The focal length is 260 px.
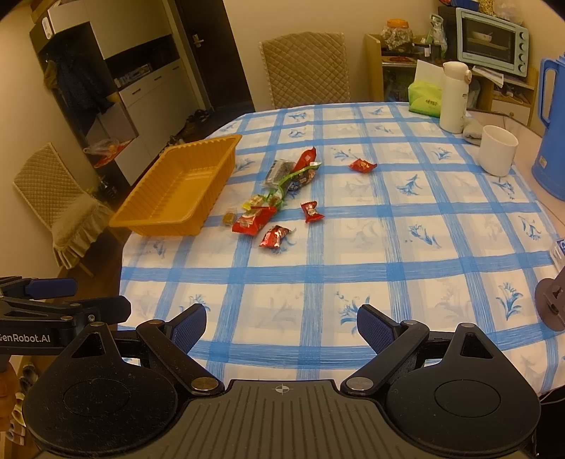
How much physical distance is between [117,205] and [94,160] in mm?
498

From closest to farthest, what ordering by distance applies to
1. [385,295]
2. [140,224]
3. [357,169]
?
[385,295], [140,224], [357,169]

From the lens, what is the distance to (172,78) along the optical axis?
2.40 metres

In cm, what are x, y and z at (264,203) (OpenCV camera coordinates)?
(-3.2, -7.3, 47.1)

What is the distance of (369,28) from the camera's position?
101.2cm

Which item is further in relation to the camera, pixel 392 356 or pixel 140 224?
pixel 140 224

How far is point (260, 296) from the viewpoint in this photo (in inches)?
13.82

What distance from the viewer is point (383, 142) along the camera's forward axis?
1.769ft

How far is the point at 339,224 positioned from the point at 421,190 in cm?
17.2

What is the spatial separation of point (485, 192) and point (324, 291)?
0.36 m

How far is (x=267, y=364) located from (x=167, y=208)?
0.41 meters

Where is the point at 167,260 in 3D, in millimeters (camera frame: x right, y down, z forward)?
(-201, 28, 434)

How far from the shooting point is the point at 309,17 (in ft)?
3.39

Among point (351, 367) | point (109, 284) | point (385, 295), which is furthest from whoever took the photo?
point (109, 284)

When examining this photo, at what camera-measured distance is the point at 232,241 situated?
42.9 cm

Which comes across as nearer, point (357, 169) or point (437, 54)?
point (357, 169)

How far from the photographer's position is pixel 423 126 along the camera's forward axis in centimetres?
56.3

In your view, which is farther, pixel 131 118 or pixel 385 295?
pixel 131 118

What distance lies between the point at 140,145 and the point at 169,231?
2198 mm

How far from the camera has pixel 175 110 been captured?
2551mm

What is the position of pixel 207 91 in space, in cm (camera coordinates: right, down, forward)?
(-99.1, -201.2, 296.8)

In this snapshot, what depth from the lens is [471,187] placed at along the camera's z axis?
39.7cm

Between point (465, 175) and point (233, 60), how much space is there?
315.5cm
